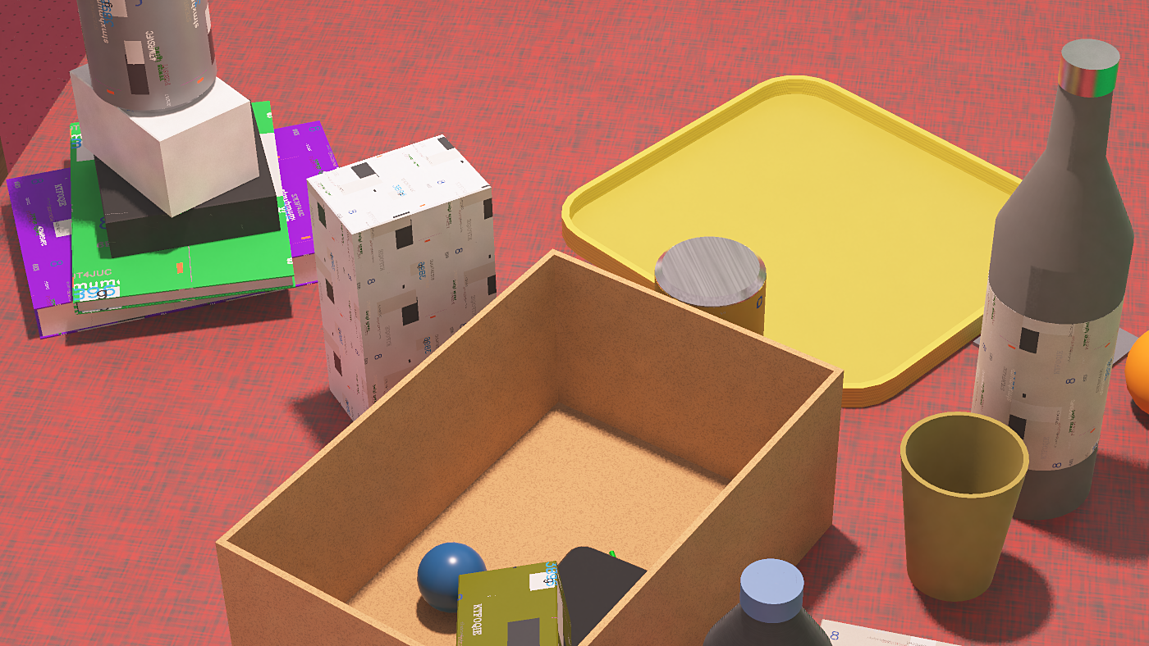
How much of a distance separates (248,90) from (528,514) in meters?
0.514

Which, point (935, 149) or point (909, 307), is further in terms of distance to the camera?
point (935, 149)

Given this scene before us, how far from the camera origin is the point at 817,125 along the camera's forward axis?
1.665m

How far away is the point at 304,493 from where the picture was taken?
1222mm

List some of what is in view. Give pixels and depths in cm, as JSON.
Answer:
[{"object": "ball", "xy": [446, 573], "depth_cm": 126.8}]

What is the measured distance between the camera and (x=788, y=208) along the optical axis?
5.204 feet

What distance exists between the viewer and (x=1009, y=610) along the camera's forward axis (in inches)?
50.85

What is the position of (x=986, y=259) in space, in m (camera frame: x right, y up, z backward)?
(0.278, 0.043, -1.538)

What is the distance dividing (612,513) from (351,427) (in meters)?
0.191

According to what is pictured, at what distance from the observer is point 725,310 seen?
4.342 feet

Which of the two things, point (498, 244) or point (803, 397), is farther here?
point (498, 244)

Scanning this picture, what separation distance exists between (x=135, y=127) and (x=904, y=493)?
552 mm

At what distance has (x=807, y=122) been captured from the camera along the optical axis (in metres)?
1.668

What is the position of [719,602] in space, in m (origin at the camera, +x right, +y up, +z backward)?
(0.079, -0.153, -1.241)

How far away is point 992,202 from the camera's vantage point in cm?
158.8

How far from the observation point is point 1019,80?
5.616 ft

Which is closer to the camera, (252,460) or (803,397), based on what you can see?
(803,397)

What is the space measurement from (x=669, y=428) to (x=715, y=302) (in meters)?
0.100
